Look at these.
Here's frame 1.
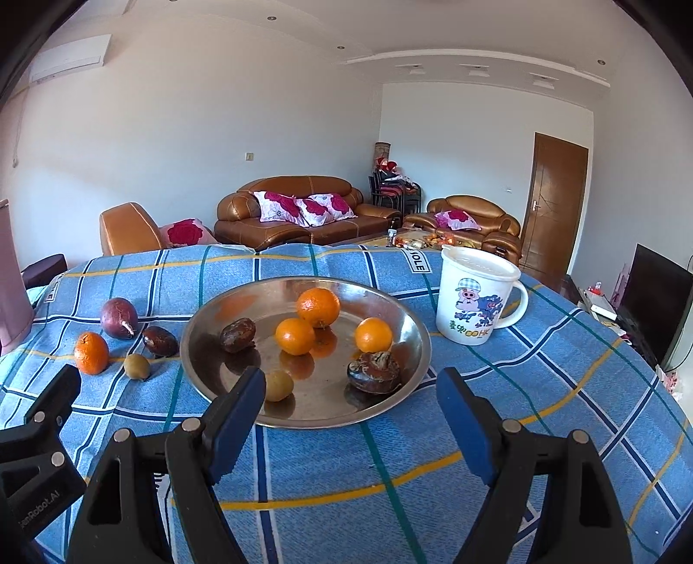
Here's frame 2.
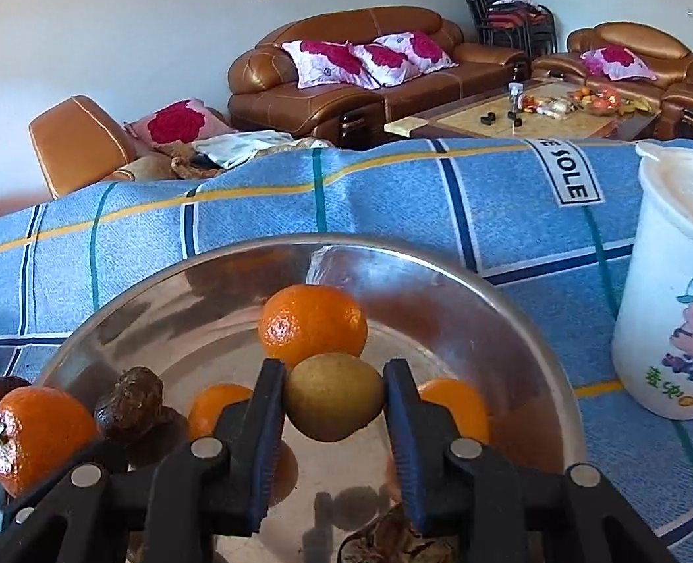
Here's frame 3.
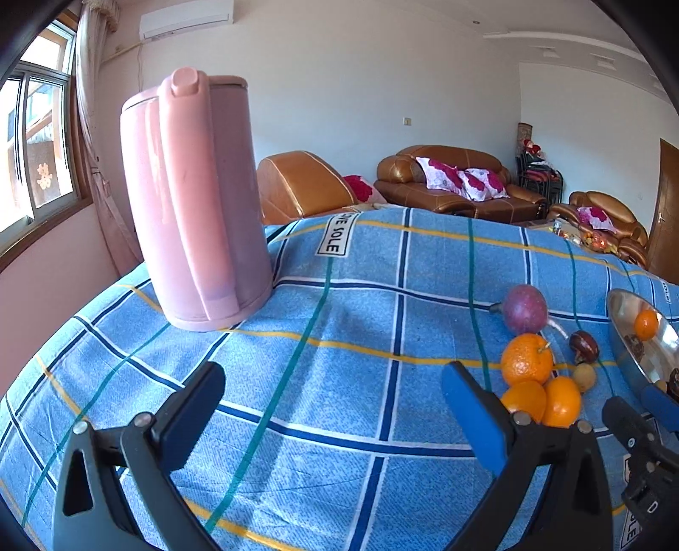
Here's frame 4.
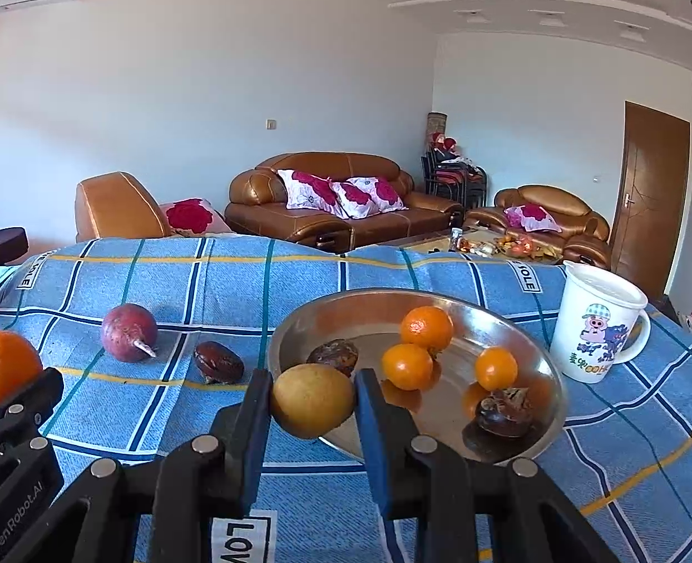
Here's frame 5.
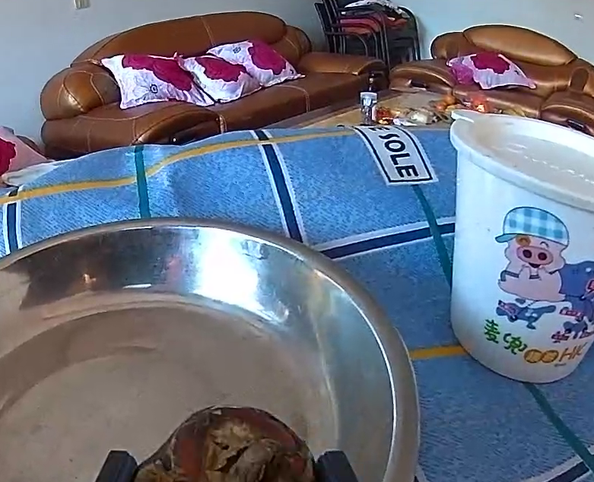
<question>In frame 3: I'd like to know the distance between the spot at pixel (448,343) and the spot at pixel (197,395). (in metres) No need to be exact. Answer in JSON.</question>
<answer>{"answer_m": 0.2}</answer>
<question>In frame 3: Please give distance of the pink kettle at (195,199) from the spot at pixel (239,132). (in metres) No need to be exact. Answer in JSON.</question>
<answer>{"answer_m": 0.1}</answer>
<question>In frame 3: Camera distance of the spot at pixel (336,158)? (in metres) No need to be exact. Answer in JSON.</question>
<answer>{"answer_m": 2.2}</answer>
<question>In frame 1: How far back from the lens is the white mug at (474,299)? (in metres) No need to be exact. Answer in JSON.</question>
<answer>{"answer_m": 0.3}</answer>
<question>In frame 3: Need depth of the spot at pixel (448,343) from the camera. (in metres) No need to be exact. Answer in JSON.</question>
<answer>{"answer_m": 0.2}</answer>
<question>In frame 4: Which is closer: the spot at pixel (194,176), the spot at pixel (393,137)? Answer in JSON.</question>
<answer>{"answer": "spot at pixel (194,176)"}</answer>
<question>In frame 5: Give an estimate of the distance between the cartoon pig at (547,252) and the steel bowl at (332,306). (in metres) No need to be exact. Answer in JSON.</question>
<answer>{"answer_m": 0.1}</answer>
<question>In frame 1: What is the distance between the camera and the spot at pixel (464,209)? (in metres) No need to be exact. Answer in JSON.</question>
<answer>{"answer_m": 3.3}</answer>
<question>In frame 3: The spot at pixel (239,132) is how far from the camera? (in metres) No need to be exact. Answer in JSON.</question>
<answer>{"answer_m": 0.2}</answer>
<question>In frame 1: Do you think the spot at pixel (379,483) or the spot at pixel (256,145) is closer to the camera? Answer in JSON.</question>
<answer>{"answer": "spot at pixel (379,483)"}</answer>
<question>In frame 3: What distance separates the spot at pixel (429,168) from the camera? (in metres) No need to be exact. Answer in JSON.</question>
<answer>{"answer_m": 2.1}</answer>
